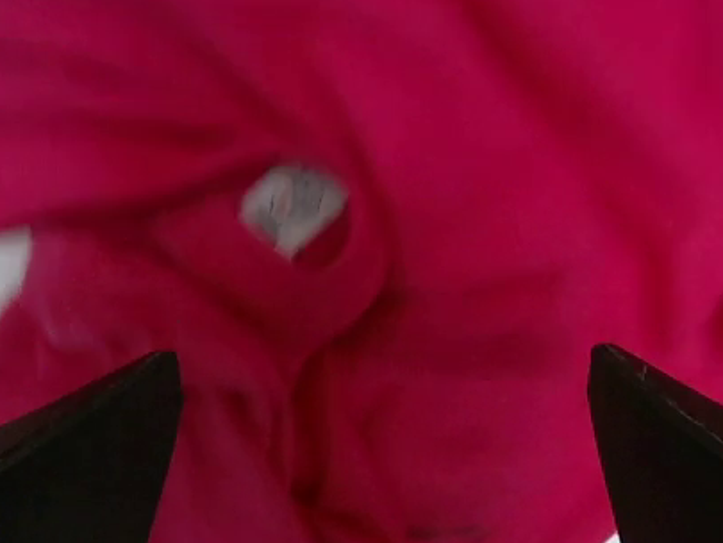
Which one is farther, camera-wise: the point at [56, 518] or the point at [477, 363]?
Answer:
point at [477, 363]
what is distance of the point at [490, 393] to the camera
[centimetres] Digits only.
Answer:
19.2
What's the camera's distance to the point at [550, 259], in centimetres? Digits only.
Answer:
18.8
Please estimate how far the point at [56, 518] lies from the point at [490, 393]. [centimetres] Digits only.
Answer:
12.0
